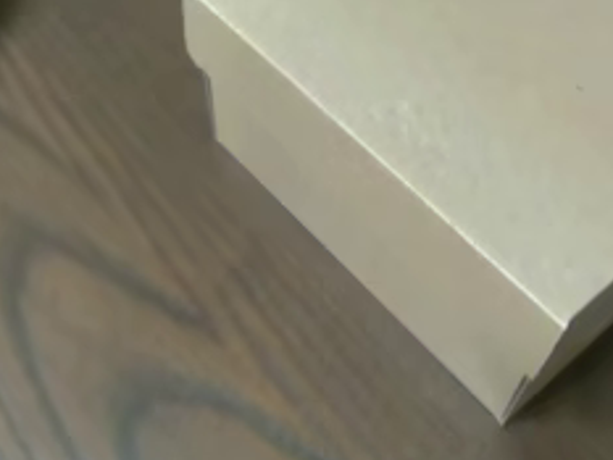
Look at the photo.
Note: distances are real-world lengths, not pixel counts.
dist point (156, 224) to point (293, 253)? No need to be exact. Use a full sentence.
In the real scene, point (156, 224) and point (293, 253) are separated by 0.07 m, point to point.
Estimate how far from the lens point (1, 174) is. No need to be exact. Use a full sentence.
In camera coordinates, point (1, 174) has a depth of 0.41 m.
Where along the depth axis is point (293, 253), counting from the camera? No need to be exact. Use a full sentence.
The distance between the camera and point (293, 253) comes out to 0.39 m.
distance camera point (156, 224)
No need to be exact. Use a full sentence.
Point (156, 224) lies at roughly 0.40 m from the camera.
Estimate how far point (14, 332) lies from point (1, 174) in the physical scene. No need to be exact. Use a full sentence.
The segment joining point (1, 174) and point (14, 332) has a length of 0.09 m.
Given 0.2 m, is point (303, 279) nearer the camera than that? True or false?
false
